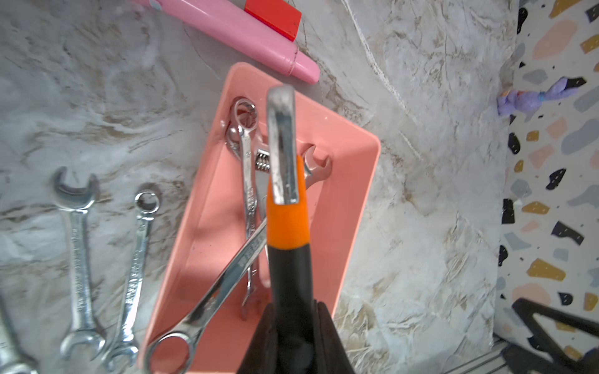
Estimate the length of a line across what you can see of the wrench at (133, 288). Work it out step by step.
Real span ≈ 16.3 cm
Endpoints: (120, 355), (153, 191)
Span in pixels = √((153 - 120)² + (355 - 191)²) = 167 px
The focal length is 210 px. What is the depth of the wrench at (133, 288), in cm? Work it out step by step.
Distance from the camera = focal length · real span / span in pixels = 210 · 16.3 / 167 = 20.5 cm
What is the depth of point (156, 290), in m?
0.226
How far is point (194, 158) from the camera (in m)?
0.230
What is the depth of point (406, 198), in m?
0.344
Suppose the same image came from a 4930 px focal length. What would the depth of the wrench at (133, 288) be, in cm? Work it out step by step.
Distance from the camera = focal length · real span / span in pixels = 4930 · 16.3 / 167 = 481.2 cm
